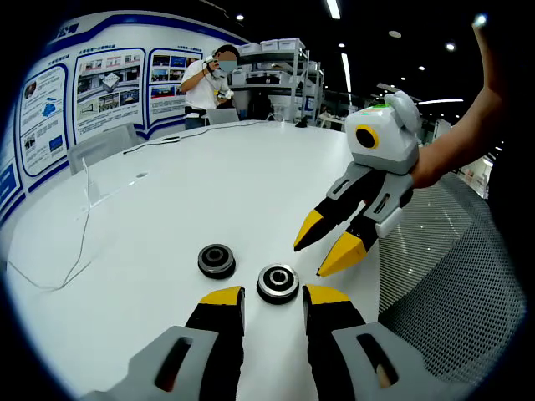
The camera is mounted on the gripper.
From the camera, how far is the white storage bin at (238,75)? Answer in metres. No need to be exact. 2.18 metres
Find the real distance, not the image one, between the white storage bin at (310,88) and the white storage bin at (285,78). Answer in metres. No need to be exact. 1.14 metres
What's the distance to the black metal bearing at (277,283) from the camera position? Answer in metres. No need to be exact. 0.16 metres
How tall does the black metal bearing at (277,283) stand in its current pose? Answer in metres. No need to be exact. 0.02 metres
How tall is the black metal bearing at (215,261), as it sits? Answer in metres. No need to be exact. 0.02 metres
